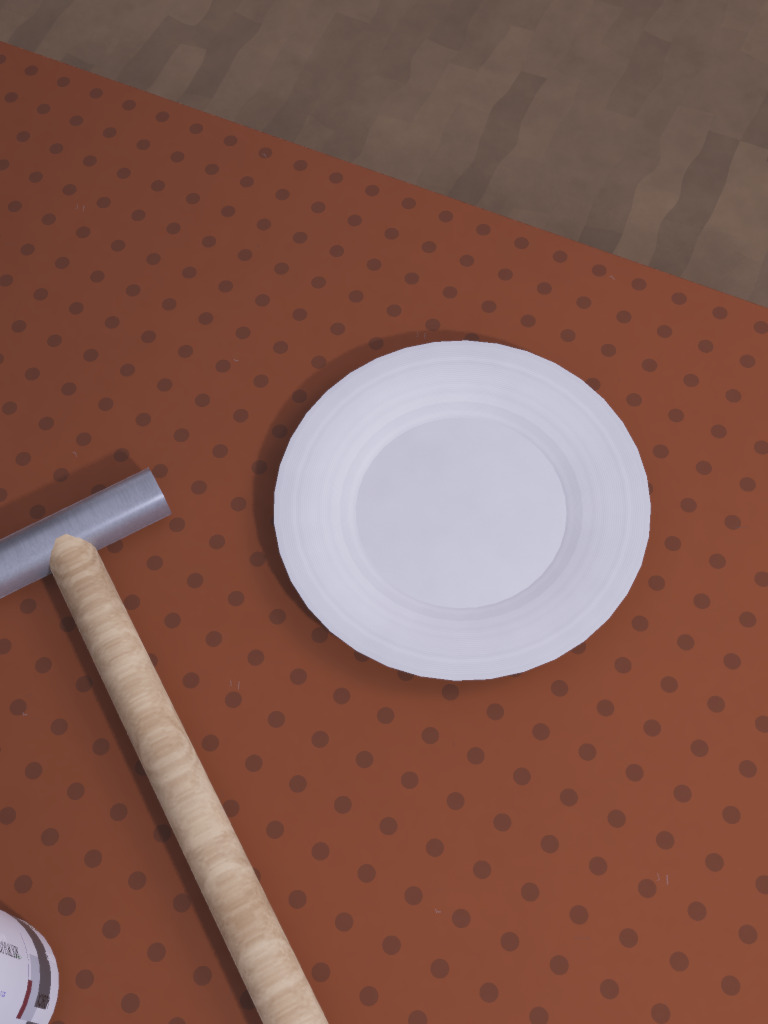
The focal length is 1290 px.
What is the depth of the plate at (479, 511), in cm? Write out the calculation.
Actual span ≈ 19.2 cm
Opposite edges: (274, 511), (650, 511)
Apparent span = 650 − 274 = 376 px
Depth = focal length × actual span ÷ apparent span = 1290 × 19.2 ÷ 376 = 65.9 cm
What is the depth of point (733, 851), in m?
0.60
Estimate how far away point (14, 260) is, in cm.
75.8
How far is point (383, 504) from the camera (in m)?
0.68
